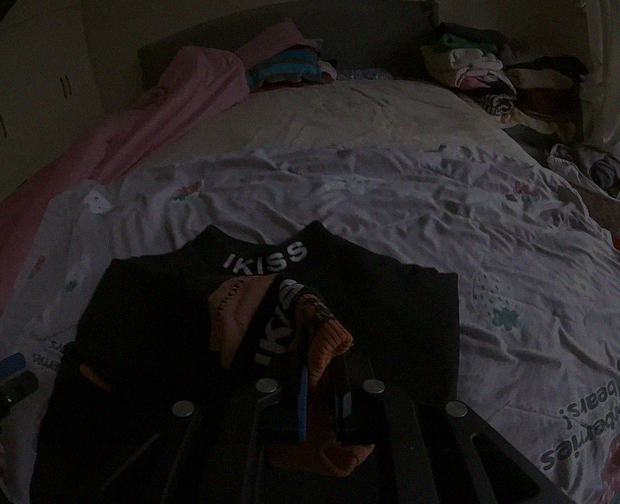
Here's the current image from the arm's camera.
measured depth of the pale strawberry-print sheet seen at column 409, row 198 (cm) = 34
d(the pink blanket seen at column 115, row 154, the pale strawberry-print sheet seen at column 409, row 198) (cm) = 83
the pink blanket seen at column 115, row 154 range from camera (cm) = 64
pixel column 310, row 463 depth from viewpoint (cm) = 8
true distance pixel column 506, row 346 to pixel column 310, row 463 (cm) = 20
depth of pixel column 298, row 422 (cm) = 6
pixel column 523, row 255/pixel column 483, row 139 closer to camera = pixel column 523, row 255
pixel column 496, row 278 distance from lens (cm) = 23
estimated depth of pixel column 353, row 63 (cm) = 137
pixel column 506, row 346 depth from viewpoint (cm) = 18
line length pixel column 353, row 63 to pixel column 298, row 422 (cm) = 182
